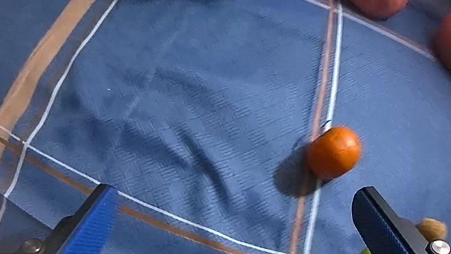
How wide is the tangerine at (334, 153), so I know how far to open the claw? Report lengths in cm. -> 3.8cm
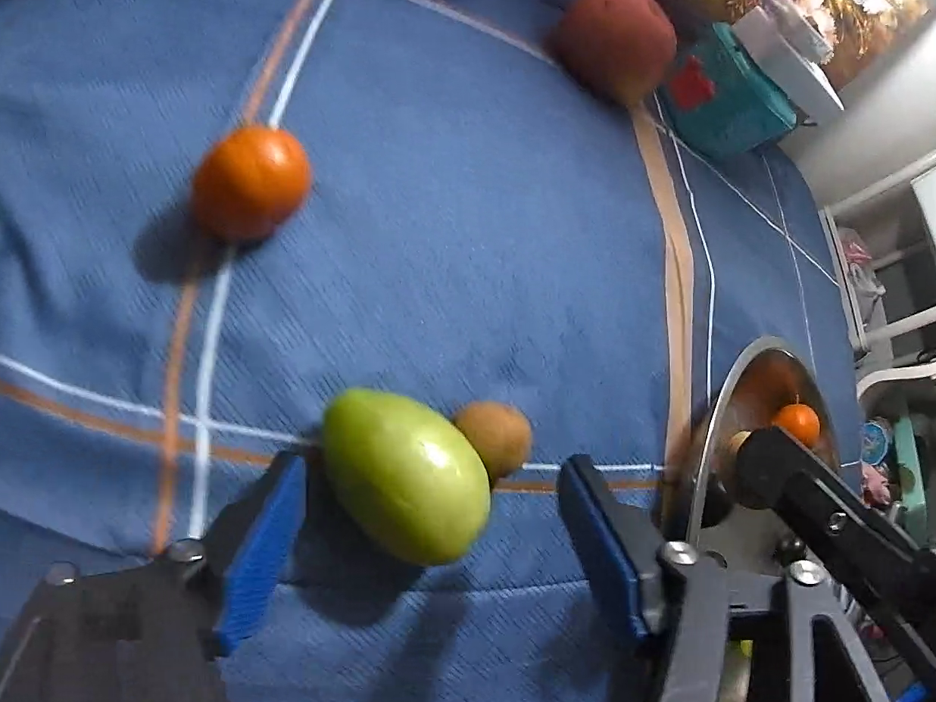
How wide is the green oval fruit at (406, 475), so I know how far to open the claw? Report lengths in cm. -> 3.6cm
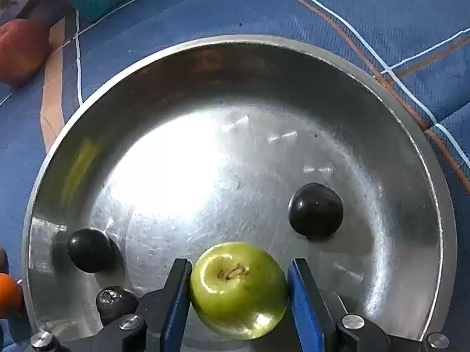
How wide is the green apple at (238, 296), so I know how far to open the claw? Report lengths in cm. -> 3.6cm
